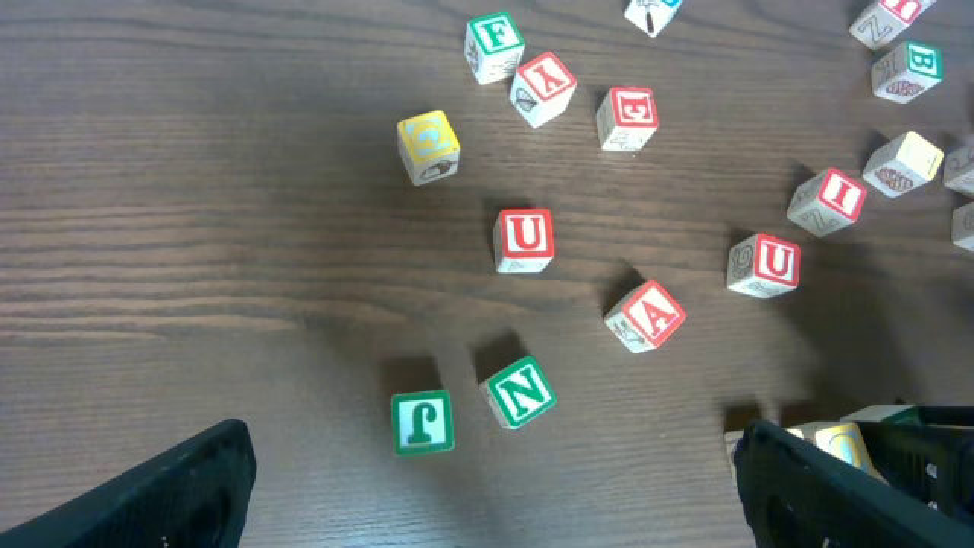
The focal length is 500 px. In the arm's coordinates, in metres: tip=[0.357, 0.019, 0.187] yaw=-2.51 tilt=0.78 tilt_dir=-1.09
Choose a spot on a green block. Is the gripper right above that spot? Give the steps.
Green block: pixel (420, 408)
Going straight down, the gripper lands at: (439, 441)
Offset right in the image ≈ -0.010 m
Offset up in the image ≈ 0.015 m
Image right, in the arm's axes = (cos(yaw), sin(yaw)) = (cos(-2.51), sin(-2.51)) = (-0.807, -0.590)
Image up, in the arm's axes = (-sin(yaw), cos(yaw)) = (0.590, -0.807)
Move = offset right × image right + offset up × image up = -0.010 × (-0.807, -0.590) + 0.015 × (0.590, -0.807) = (0.017, -0.006) m
New position = tip + move = (0.357, 0.019) + (0.017, -0.006) = (0.374, 0.013) m
Length of the move = √(0.017² + (-0.006)²) = 0.018 m
Lined up (within 0.02 m)? 0.018 < 0.02, so yes
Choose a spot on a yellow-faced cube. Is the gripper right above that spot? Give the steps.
Yellow-faced cube: pixel (428, 137)
Going straight down, the gripper lands at: (439, 441)
Offset right in the image ≈ -0.014 m
Offset up in the image ≈ 0.172 m
Image right, in the arm's axes = (cos(yaw), sin(yaw)) = (cos(-2.51), sin(-2.51)) = (-0.807, -0.590)
Image up, in the arm's axes = (-sin(yaw), cos(yaw)) = (0.590, -0.807)
Move = offset right × image right + offset up × image up = -0.014 × (-0.807, -0.590) + 0.172 × (0.590, -0.807) = (0.113, -0.131) m
New position = tip + move = (0.357, 0.019) + (0.113, -0.131) = (0.470, -0.112) m
Length of the move = √(0.113² + (-0.131)²) = 0.173 m
Lined up (within 0.02 m)? 0.173 ≥ 0.02, so no
